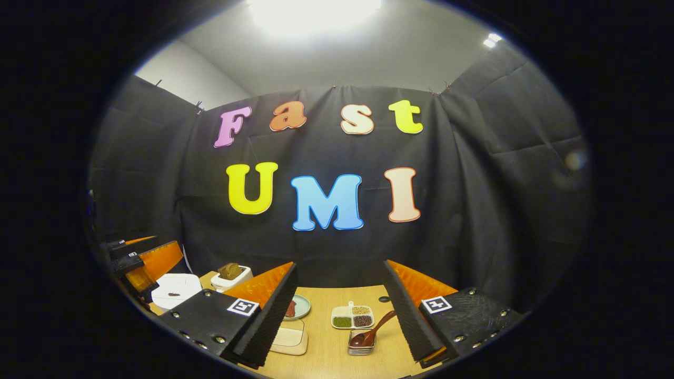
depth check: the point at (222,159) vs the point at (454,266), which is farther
point at (222,159)
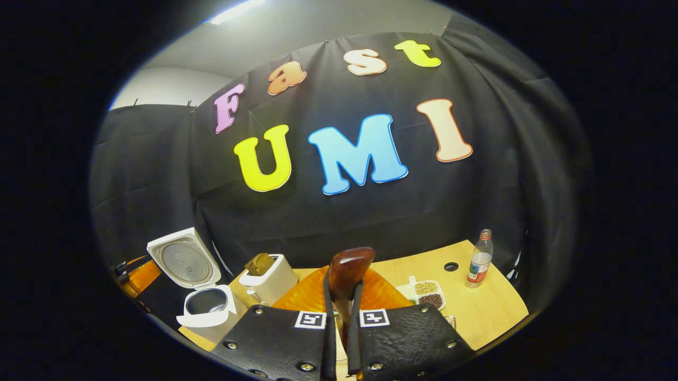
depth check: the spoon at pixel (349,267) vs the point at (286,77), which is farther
point at (286,77)
